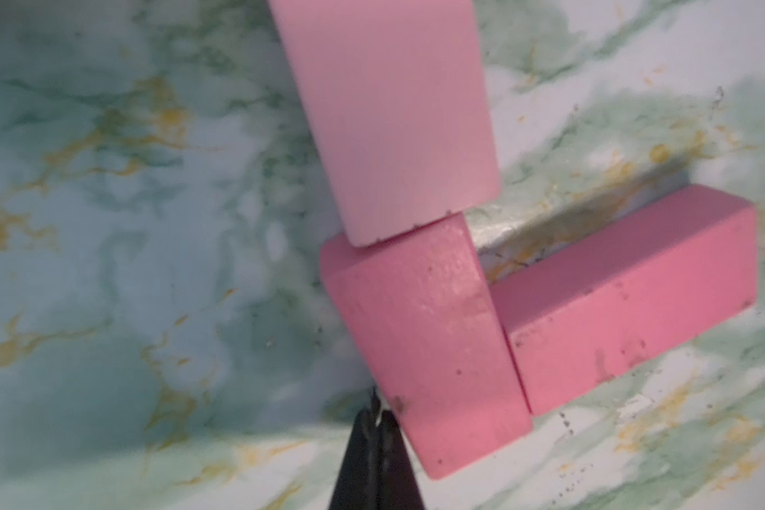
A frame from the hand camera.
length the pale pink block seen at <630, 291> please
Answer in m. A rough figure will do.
0.06 metres
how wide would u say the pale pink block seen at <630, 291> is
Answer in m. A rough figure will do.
0.03 metres
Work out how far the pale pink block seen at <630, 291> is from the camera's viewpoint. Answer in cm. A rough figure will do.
8 centimetres
